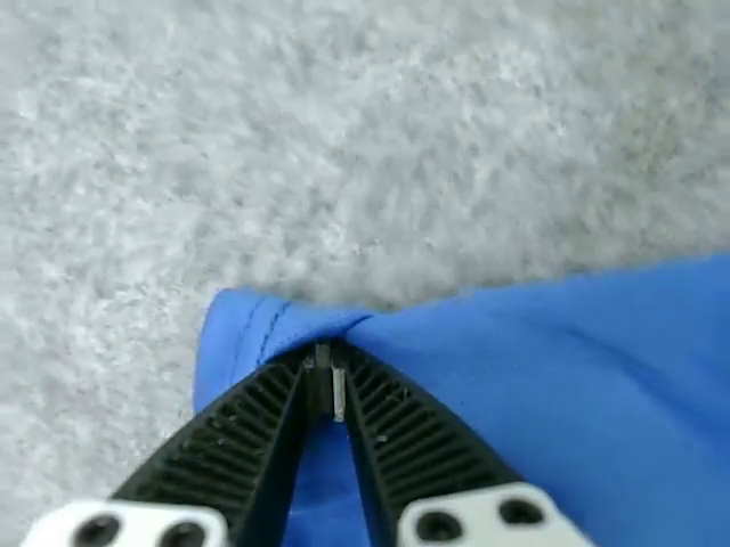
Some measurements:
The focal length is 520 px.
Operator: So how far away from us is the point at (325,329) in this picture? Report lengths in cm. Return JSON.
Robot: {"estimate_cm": 11.6}
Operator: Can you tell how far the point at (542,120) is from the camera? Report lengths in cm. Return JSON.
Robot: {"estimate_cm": 11.8}
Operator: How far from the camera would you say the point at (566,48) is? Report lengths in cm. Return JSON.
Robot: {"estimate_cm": 11.6}
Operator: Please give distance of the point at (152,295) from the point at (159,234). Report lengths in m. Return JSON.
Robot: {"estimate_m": 0.015}
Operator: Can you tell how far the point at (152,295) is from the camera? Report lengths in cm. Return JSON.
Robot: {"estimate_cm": 12.4}
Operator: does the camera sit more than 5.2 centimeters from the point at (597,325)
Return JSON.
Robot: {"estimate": true}
